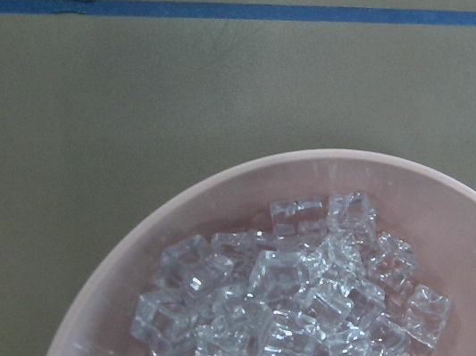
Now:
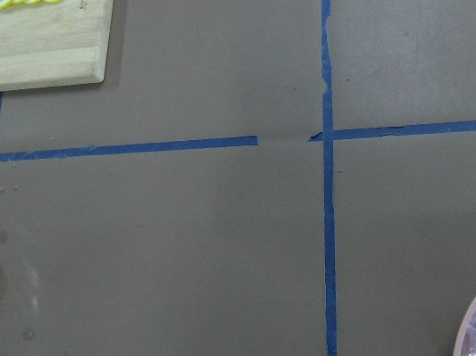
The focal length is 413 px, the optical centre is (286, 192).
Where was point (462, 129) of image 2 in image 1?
[185, 14]
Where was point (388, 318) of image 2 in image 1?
[47, 311]
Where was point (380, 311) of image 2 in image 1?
[35, 301]
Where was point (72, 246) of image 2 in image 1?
out of view
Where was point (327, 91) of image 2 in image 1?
out of view
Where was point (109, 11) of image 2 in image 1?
out of view
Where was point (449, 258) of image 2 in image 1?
[153, 210]
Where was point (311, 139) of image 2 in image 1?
out of view
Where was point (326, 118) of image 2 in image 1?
out of view
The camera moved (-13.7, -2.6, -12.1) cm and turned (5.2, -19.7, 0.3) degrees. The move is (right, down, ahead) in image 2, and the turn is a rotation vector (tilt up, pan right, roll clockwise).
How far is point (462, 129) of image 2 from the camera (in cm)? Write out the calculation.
In image 1: (185, 14)
Lens distortion: small
Corrected for the turn = (185, 14) rotated by (-5.2, 19.7, -0.3) degrees = (329, 61)
Shift in x = 329 - 462 = -133 px
Pixels from centre = 329 - 286 = 43 px
Depth = (focal length × move right - pixels from centre × move ahead) / shift = (413 × (-13.7) - 43 × (-12.1)) / (-133) = (-5658.1 - (-520.3)) / (-133) = -5137.8 / (-133) = 38.6 cm
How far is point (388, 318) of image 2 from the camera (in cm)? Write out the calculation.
In image 1: (47, 311)
Lens distortion: small
Corrected for the turn = (47, 311) rotated by (-5.2, 19.7, -0.3) degrees = (207, 336)
Shift in x = 207 - 388 = -181 px
Pixels from centre = 207 - 286 = -79 px
Depth = (focal length × move right - pixels from centre × move ahead) / shift = (413 × (-13.7) - (-79) × (-12.1)) / (-181) = (-5658.1 - 955.9) / (-181) = -6614 / (-181) = 36.5 cm
